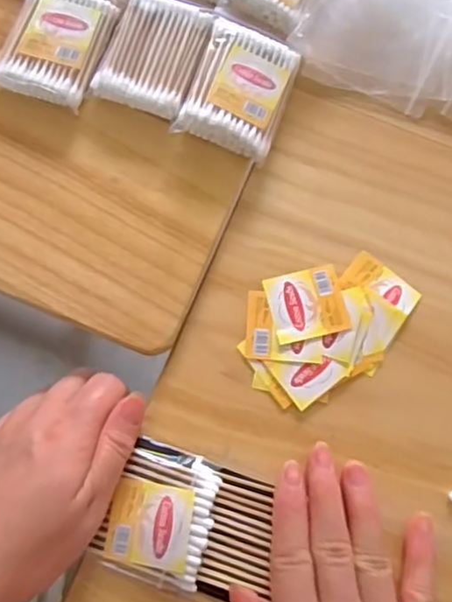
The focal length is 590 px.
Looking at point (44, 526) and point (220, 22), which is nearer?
point (44, 526)

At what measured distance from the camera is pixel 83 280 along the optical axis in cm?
33.5

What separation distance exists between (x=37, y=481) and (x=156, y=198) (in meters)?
0.166

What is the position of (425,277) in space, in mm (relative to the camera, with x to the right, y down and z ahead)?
(118, -15, 361)

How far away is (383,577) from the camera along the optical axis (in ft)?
1.024

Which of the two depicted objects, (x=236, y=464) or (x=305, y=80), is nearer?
(x=236, y=464)

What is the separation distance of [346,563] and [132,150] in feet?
0.825

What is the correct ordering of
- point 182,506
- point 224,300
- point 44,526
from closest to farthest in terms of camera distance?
1. point 44,526
2. point 182,506
3. point 224,300

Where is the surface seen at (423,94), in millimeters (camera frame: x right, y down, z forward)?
(126, -132, 374)

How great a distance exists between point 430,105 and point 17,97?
261 millimetres

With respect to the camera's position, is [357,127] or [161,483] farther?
[357,127]

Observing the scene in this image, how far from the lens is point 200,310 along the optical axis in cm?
34.8

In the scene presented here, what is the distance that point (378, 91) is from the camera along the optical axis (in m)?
0.376

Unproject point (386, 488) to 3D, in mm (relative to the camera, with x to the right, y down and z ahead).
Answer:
(86, 100, 337)

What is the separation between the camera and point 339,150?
0.371 metres

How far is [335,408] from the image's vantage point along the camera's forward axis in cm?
34.3

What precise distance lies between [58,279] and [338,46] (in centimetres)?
23.1

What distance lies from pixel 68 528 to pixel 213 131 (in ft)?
0.735

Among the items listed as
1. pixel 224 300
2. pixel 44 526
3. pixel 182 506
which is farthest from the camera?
pixel 224 300

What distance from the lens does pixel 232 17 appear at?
14.24 inches

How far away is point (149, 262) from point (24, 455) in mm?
121

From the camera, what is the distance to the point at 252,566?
31.7 centimetres

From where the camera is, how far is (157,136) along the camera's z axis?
0.355 metres
